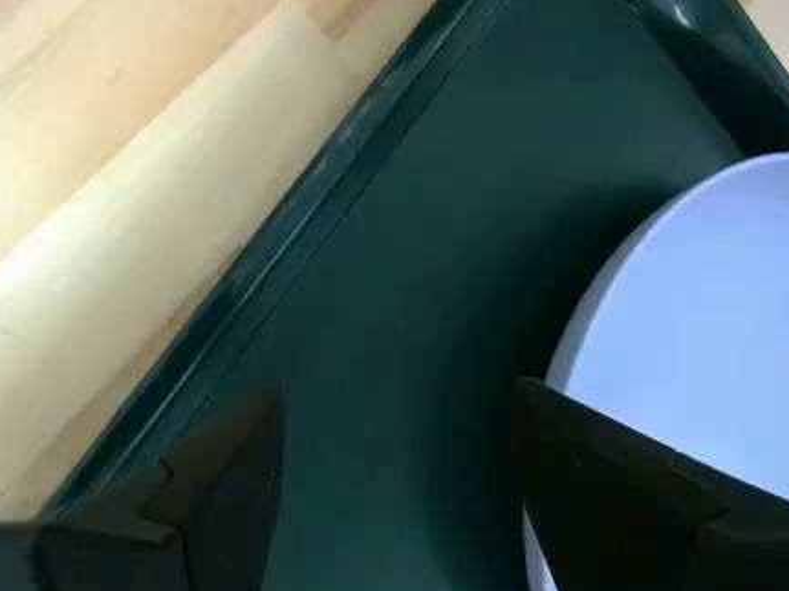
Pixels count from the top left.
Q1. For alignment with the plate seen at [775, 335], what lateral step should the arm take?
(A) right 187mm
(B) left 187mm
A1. A

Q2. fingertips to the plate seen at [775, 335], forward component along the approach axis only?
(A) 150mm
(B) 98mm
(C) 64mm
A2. A

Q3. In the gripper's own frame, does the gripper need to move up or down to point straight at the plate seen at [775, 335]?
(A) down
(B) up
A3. A

